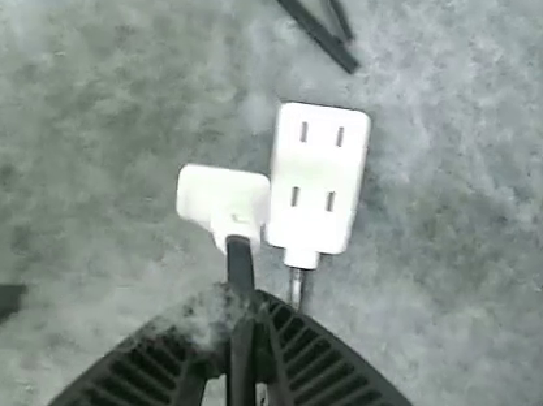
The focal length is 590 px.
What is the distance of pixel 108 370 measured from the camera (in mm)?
98

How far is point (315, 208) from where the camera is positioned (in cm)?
19.8

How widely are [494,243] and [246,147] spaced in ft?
0.327

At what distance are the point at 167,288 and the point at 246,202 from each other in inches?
2.79

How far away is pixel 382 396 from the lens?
0.293 ft

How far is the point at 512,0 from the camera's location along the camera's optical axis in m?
0.215

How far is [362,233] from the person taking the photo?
218 mm

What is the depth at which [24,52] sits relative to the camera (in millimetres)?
209

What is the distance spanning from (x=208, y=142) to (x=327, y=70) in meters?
0.050

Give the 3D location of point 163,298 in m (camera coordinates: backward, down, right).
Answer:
(-0.216, 0.035, -0.040)

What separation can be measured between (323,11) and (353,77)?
0.085 ft

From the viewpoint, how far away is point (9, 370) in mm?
216

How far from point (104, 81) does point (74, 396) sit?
0.470ft

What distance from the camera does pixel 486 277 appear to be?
221 mm

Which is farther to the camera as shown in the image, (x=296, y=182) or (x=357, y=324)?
(x=357, y=324)

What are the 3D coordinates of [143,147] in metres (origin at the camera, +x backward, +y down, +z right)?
(-0.213, -0.020, -0.046)

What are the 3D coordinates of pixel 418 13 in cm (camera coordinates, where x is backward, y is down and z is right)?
(-21.4, -6.9, 5.4)

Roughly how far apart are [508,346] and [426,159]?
7.9 centimetres

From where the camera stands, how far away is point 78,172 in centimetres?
21.2
